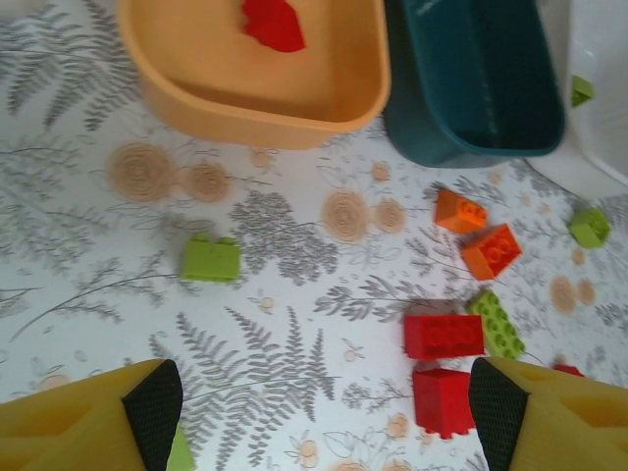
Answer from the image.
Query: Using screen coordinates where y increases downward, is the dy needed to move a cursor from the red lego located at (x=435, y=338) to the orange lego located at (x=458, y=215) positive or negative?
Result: negative
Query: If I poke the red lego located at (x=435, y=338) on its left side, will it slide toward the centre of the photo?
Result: no
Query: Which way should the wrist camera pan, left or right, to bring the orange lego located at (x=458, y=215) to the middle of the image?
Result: right
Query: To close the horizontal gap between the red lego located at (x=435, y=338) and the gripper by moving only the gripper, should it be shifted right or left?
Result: right
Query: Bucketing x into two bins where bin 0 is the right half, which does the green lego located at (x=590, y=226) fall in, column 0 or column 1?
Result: column 0
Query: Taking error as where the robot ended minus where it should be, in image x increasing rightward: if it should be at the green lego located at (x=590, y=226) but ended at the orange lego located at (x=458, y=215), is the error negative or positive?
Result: negative
